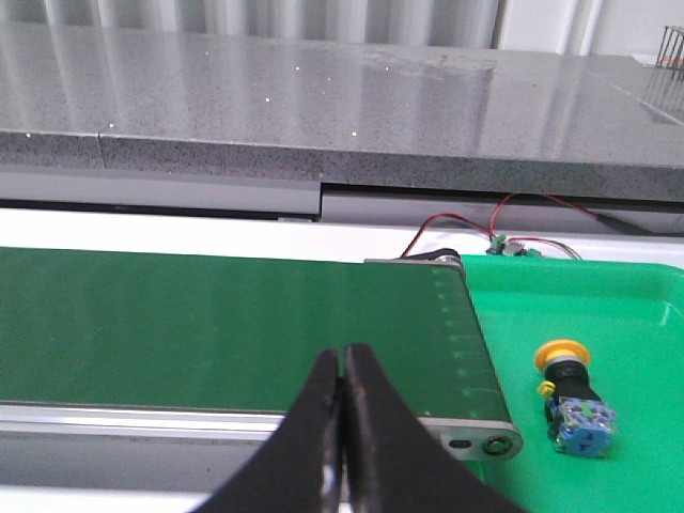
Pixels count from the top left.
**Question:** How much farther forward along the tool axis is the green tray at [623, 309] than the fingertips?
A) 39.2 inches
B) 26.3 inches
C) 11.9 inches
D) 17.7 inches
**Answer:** C)

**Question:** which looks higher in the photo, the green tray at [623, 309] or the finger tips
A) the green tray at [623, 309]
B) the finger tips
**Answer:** A)

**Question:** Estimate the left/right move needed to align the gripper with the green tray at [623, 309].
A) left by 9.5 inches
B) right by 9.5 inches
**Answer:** B)

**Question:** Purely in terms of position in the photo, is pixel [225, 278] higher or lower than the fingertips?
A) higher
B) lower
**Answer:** A)

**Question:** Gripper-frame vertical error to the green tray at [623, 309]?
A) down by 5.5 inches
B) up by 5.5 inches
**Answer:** A)

